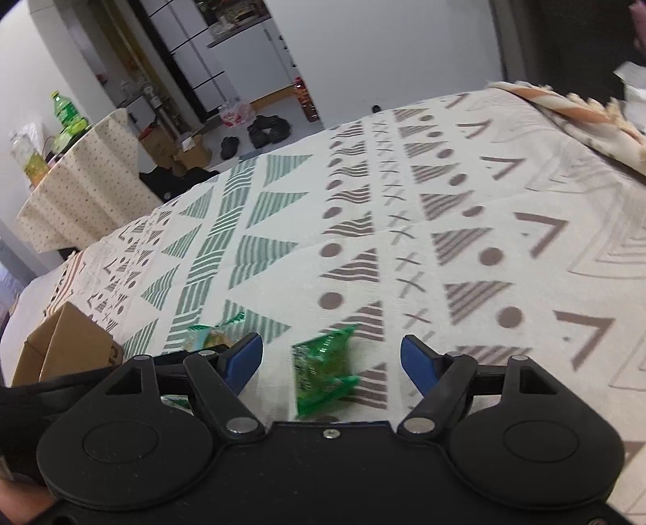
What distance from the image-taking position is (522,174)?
21.6cm

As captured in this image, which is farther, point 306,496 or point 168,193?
point 168,193

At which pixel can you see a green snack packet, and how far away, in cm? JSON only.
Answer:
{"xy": [323, 364], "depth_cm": 16.8}

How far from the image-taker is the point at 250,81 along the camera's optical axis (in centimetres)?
217.1

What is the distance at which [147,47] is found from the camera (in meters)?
2.084

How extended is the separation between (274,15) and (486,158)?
121.2 centimetres

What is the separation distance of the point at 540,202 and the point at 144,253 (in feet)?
1.779

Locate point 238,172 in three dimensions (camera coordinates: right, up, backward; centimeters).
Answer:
(-14.8, 14.9, -45.2)

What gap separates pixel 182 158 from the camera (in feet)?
5.876

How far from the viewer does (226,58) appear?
77.72 inches

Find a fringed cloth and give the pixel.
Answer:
(585, 116)

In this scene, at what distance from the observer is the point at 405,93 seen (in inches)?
47.18

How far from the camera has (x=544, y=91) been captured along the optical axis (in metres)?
0.249

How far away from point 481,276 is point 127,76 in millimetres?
3543

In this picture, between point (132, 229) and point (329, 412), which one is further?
point (132, 229)

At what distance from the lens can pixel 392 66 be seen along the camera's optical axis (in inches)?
43.25

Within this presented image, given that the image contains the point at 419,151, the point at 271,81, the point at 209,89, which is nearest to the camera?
the point at 419,151

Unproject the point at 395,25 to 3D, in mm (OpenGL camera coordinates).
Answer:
(270, 1006, -943)

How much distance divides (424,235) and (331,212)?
9.9 centimetres
